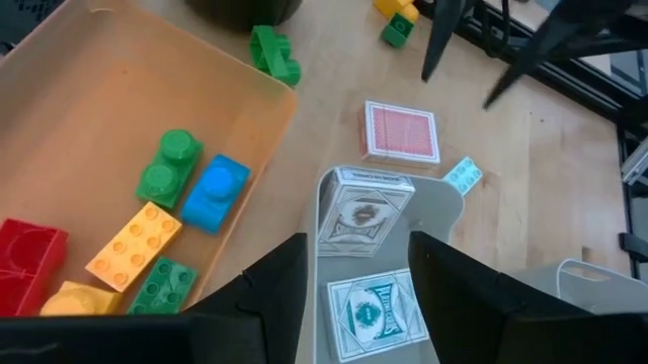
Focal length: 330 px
- With depth held fixed, what translation aligns the gripper with the red brick near column 25, row 266, in inches?
- 8.1 in to the left / 2.6 in down.
- left/right + up/down from the tool axis to the yellow brick near column 134, row 245
I need it in inches.
- 6.1 in to the left / 2.8 in down.
- To center the gripper on the green brick near column 168, row 167, go left or right?
- Left.
